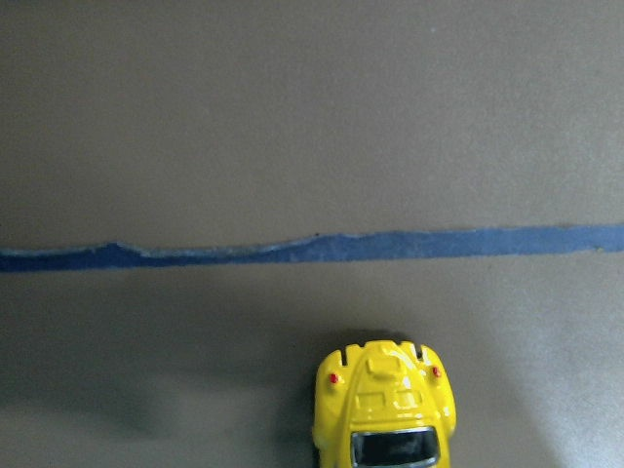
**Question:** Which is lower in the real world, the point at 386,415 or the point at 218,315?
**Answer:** The point at 218,315.

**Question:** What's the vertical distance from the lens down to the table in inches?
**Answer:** ~5.3 in.

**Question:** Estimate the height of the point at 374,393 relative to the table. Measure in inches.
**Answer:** ~1.0 in.

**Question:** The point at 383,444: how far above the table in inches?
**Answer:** ~1.4 in.

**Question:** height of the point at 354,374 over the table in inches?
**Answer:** ~0.8 in.

